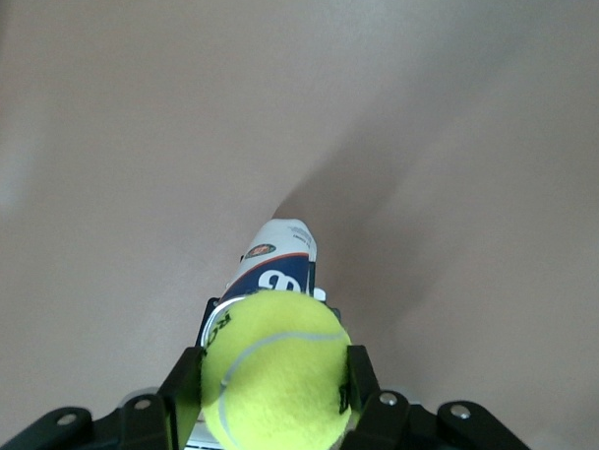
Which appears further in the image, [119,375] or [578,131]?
[119,375]

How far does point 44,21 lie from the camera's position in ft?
1.379

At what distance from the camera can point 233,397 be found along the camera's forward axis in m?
0.133

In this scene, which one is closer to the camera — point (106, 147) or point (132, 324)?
point (106, 147)

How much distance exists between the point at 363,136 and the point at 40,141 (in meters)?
0.390

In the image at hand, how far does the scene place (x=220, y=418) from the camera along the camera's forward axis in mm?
135

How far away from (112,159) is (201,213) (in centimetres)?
12.5

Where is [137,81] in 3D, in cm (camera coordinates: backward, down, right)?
(-43.1, -16.4, -18.5)

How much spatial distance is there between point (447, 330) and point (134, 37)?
0.510 meters

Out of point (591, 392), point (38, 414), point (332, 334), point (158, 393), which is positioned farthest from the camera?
point (38, 414)

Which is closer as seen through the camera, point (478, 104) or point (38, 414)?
point (478, 104)

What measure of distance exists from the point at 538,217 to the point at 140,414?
0.461m

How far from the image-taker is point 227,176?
45.4 cm

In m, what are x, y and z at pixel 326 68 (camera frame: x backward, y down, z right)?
(-0.409, -0.169, 0.029)

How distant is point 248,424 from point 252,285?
165 mm

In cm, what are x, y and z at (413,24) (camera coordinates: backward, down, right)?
(-38.9, -20.7, 11.8)

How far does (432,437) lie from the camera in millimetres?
103

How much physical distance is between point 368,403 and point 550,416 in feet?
1.791

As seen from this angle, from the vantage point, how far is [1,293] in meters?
0.532

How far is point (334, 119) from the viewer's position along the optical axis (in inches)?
16.70

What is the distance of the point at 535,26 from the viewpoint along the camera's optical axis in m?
0.379

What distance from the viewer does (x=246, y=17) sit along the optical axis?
402mm

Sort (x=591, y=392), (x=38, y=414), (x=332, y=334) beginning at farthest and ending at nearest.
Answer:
(x=38, y=414) > (x=591, y=392) > (x=332, y=334)
